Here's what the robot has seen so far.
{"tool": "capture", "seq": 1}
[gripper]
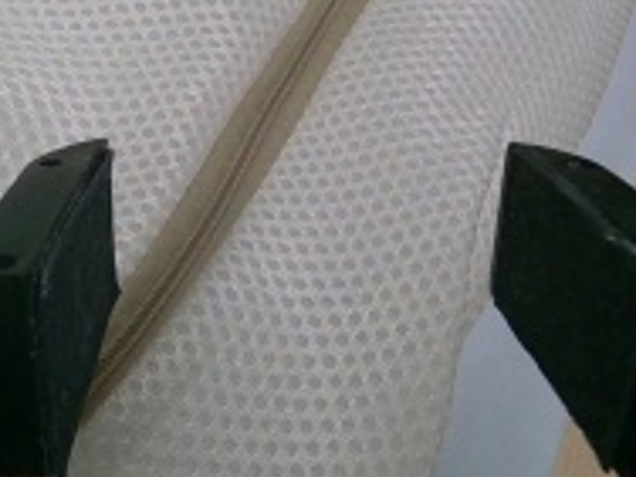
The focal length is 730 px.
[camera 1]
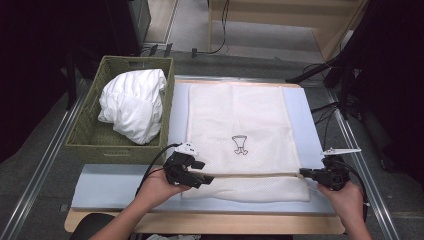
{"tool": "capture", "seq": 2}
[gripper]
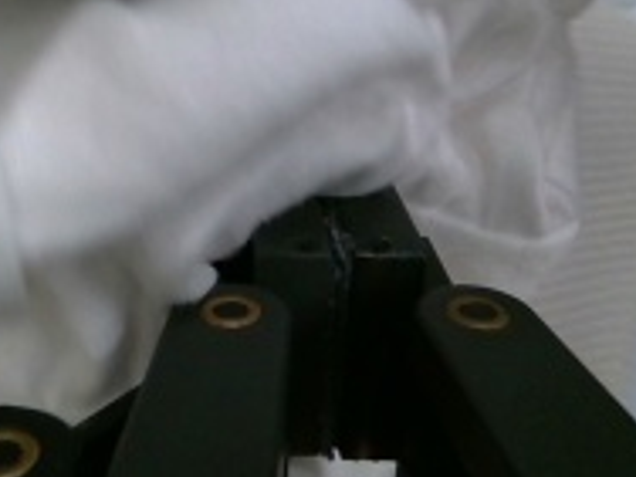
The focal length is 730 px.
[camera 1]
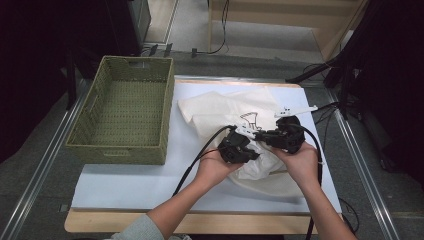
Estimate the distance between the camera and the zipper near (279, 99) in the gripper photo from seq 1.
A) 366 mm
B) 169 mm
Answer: B
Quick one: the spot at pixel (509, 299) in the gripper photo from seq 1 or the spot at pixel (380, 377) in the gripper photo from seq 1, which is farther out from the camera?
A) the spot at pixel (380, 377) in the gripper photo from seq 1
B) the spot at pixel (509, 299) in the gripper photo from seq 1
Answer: A
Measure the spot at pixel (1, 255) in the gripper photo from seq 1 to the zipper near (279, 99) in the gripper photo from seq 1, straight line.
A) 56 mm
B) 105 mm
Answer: B
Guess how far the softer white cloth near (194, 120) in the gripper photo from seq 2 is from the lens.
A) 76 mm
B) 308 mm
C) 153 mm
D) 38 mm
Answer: A
